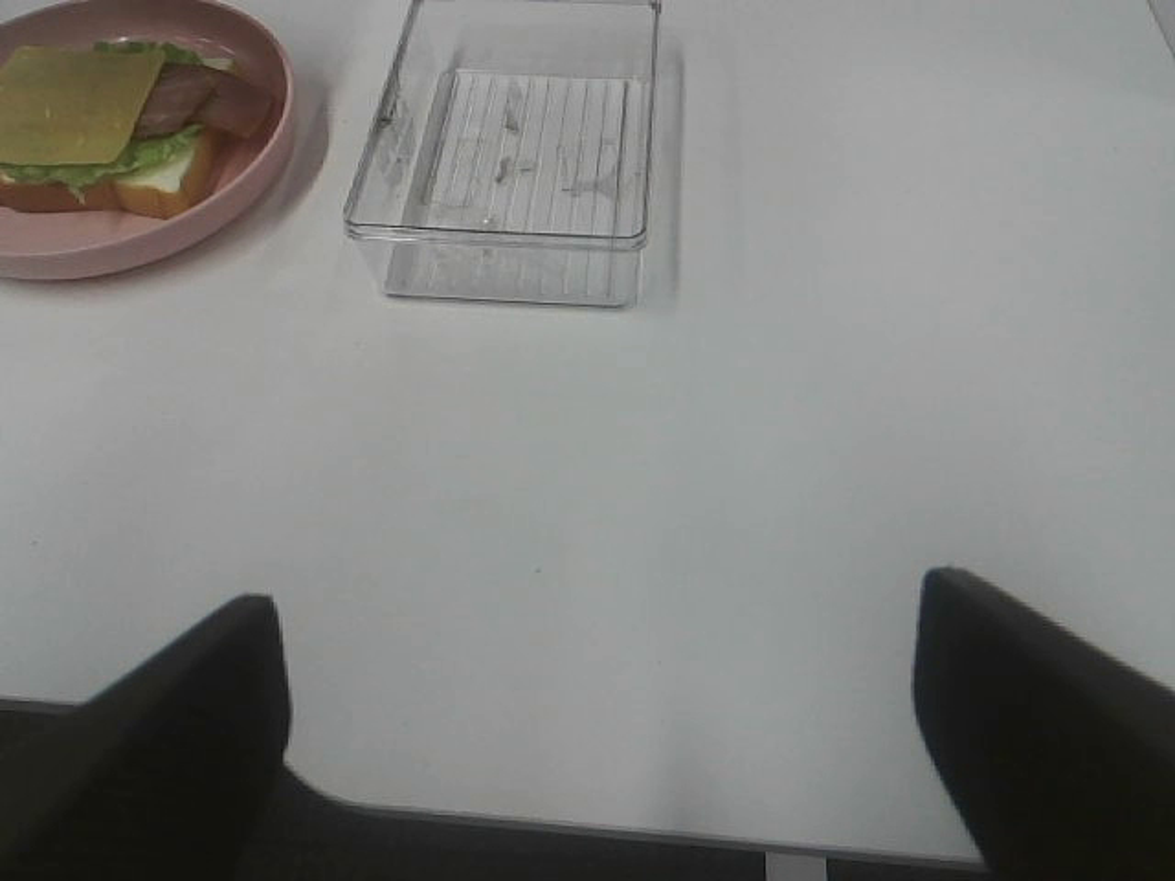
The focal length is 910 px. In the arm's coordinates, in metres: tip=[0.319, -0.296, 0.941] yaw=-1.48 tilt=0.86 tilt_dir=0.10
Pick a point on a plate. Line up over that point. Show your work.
Plate: at (79, 243)
Going straight down, the gripper lands at: (581, 803)
Error right in the picture ≈ -0.238 m
Error up in the picture ≈ 0.251 m
Picture right, in the arm's axes = (cos(yaw), sin(yaw)) = (cos(-1.48), sin(-1.48)) = (0.091, -0.996)
Picture up, in the arm's axes = (-sin(yaw), cos(yaw)) = (0.996, 0.091)
Move = error right × picture right + error up × picture up = -0.238 × (0.091, -0.996) + 0.251 × (0.996, 0.091) = (0.228, 0.260) m
Target = tip + move = (0.319, -0.296) + (0.228, 0.260) = (0.547, -0.036) m
Distance to move = √(0.228² + 0.260²) = 0.346 m
Lined up before the move (within 0.02 m)? 0.346 ≥ 0.02, so no
